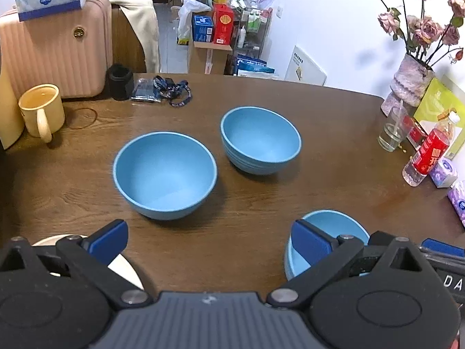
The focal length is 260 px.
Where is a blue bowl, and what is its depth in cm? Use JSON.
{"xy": [164, 173], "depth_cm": 43.2}
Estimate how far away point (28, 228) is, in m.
0.329
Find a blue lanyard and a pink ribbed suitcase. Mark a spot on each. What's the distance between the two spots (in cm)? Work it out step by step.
Blue lanyard: at (170, 91), depth ≈ 61.0 cm
Pink ribbed suitcase: at (65, 51), depth ≈ 46.0 cm
Gap across the image ≈ 22.8 cm
Depth gap = 61.0 - 46.0 = 15.0 cm
Total distance = √(gap across the image² + depth gap²) = √(22.8² + 15.0²) = 27.3 cm
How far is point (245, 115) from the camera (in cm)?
50.8
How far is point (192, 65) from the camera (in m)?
2.102
